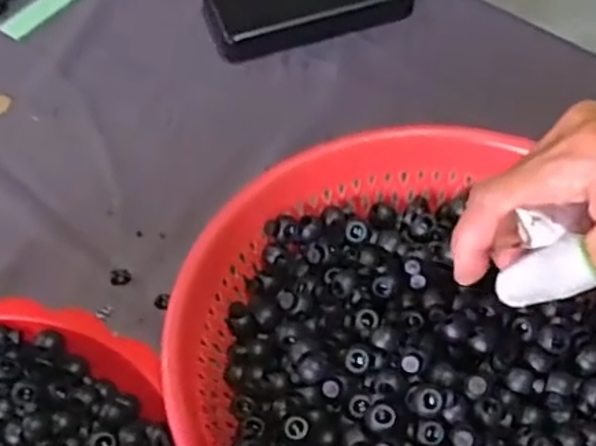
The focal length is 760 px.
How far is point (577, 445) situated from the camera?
0.35 m

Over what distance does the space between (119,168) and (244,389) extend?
0.744ft

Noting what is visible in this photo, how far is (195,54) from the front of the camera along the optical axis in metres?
0.62

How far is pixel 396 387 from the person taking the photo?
36.7 cm

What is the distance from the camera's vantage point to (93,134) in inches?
22.53

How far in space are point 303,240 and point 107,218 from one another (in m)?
0.16

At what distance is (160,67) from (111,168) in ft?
0.37

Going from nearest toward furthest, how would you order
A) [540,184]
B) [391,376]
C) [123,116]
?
[540,184] < [391,376] < [123,116]

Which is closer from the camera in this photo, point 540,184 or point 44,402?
point 540,184

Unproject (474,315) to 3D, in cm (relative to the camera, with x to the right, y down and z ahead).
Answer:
(8.9, 4.7, 38.2)

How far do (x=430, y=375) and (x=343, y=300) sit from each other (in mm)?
70

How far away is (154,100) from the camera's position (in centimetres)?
59.5

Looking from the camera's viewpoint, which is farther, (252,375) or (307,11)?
(307,11)

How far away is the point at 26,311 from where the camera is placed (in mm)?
396

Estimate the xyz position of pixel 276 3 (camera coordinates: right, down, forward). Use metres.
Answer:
(-0.017, -0.167, 0.610)

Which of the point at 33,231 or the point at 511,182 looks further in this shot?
the point at 33,231

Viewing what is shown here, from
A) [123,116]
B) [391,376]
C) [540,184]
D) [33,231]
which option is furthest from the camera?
[123,116]

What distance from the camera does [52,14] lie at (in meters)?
0.66

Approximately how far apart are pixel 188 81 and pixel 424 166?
236mm

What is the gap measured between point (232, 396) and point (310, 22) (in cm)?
32.4

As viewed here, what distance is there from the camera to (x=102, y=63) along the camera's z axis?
62.3cm

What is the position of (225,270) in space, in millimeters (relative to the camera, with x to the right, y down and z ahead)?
(-39, 26, 405)

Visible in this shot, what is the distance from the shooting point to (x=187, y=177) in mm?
544
